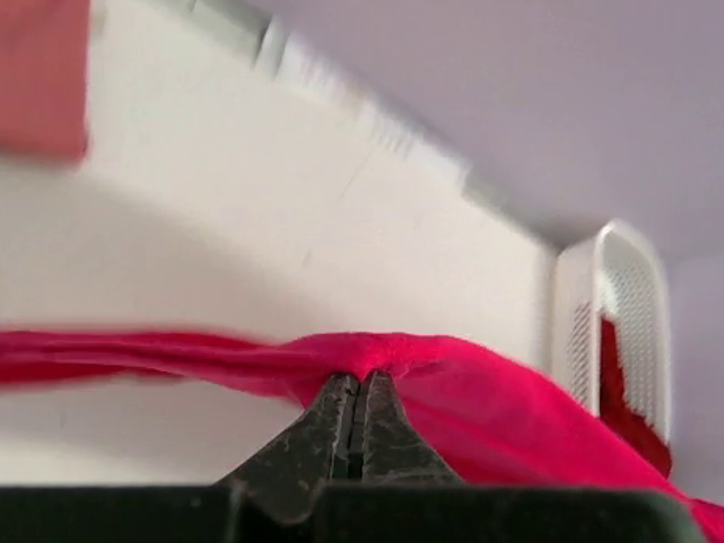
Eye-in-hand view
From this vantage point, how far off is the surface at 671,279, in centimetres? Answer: 100.1 centimetres.
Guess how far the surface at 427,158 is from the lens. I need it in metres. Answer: 0.777 metres.
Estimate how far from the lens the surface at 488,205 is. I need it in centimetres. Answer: 85.0 centimetres.
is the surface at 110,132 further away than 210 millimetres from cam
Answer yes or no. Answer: Yes.
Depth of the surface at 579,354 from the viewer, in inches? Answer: 32.5 inches.
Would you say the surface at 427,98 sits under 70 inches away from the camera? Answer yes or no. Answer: Yes.
